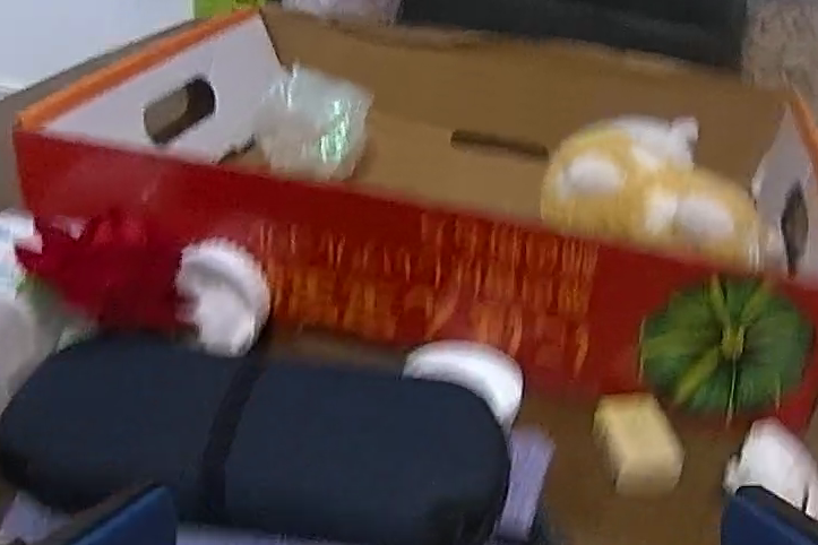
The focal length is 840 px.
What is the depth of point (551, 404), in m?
0.297
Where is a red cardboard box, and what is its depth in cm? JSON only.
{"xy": [451, 290], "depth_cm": 28.5}
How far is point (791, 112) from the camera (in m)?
0.417
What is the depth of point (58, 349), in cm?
23.9
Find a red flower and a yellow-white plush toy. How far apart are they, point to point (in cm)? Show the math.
Red flower: pixel (103, 267), depth: about 24.3 cm
Yellow-white plush toy: pixel (647, 184), depth: about 34.7 cm
Offset in the image plane: about 19.3 cm
Depth offset = 34.7 - 24.3 = 10.4 cm
Total distance = sqrt(offset in the image plane^2 + depth offset^2) = sqrt(19.3^2 + 10.4^2) = 21.9 cm
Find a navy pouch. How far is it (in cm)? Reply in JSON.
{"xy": [259, 449], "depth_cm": 20.1}
